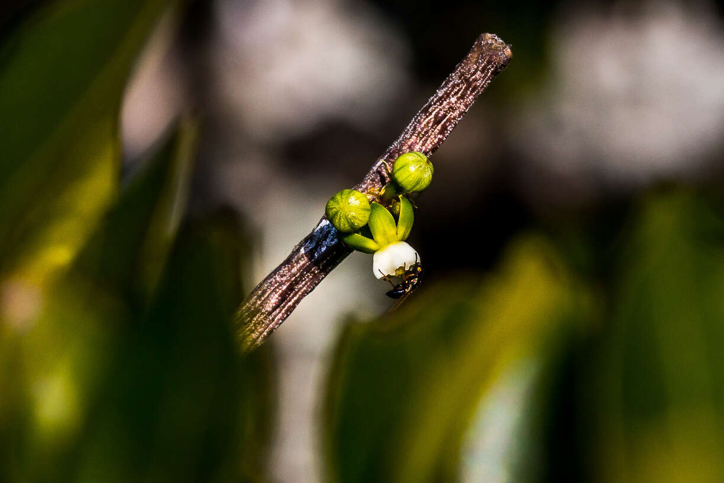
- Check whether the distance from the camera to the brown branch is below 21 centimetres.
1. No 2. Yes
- 2. Yes
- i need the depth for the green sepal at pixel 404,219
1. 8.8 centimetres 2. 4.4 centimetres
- 1. 8.8 centimetres
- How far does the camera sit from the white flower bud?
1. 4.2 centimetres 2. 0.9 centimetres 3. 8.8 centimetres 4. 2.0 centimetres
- 3. 8.8 centimetres
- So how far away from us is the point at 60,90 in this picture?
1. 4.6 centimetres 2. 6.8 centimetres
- 2. 6.8 centimetres
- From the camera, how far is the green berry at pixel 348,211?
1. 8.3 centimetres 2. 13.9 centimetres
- 1. 8.3 centimetres
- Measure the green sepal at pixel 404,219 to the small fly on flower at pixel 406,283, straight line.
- 1.3 centimetres.
